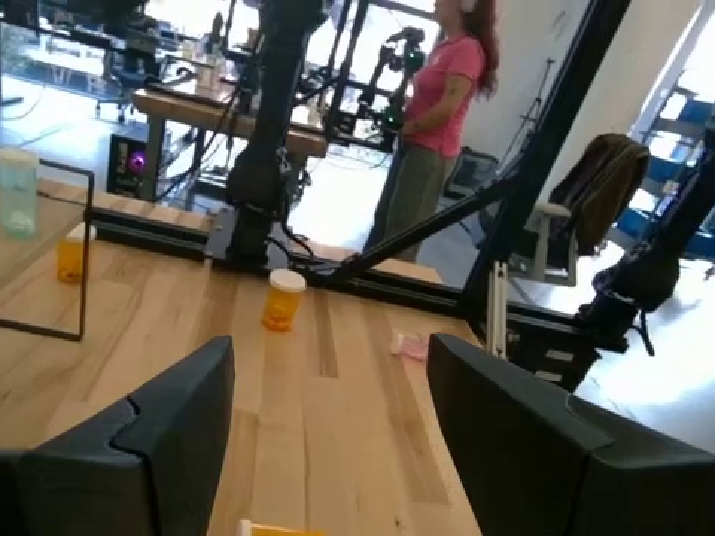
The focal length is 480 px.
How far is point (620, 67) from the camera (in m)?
3.387
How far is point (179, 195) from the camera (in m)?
2.807
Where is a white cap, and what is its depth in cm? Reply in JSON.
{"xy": [286, 280], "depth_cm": 59.7}
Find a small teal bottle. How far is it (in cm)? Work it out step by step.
Position in the image: (18, 163)
Opposite edges: (17, 149), (17, 237)
Apparent span = 237 - 149 = 88 px
Physical span ≈ 6.5 cm
Distance from the camera = focal length · physical span / apparent span = 480 · 6.5 / 88 = 35.5 cm
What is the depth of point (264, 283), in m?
0.705
